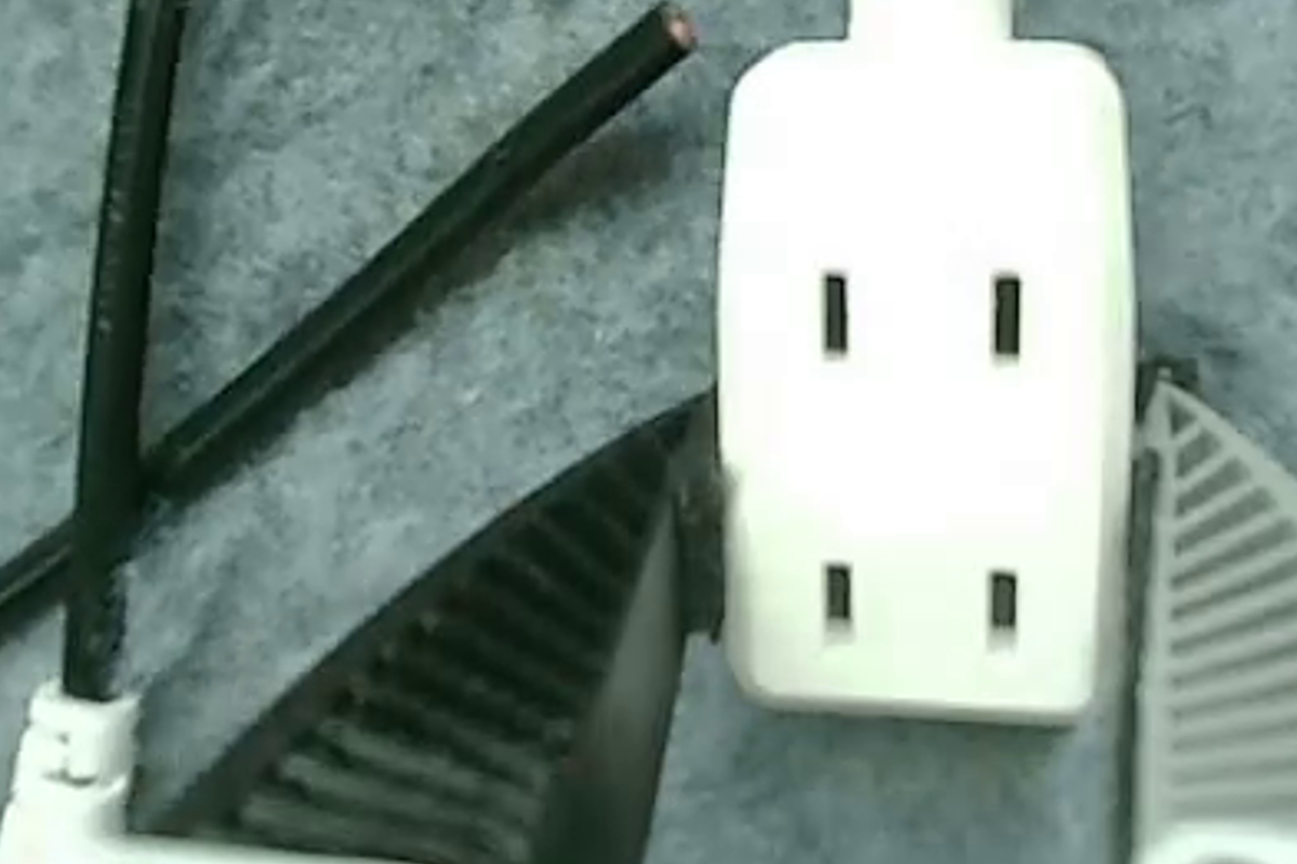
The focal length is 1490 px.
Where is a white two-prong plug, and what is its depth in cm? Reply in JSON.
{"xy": [924, 203], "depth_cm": 10.5}
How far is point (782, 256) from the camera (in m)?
0.107
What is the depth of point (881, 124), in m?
0.105
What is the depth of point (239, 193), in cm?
13.4
